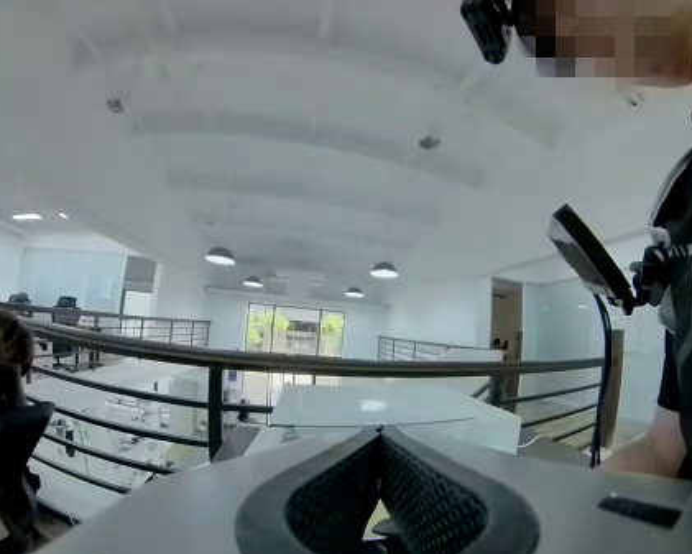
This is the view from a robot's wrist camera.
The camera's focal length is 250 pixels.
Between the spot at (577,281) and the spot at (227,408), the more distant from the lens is the spot at (577,281).
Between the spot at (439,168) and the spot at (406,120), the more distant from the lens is the spot at (439,168).
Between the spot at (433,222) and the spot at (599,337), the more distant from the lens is the spot at (433,222).
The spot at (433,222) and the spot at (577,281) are 3.21 m apart.
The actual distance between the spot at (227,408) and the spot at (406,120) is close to 3.51 m.
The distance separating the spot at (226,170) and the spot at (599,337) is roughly 7.16 m.
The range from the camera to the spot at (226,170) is 4.19 m.
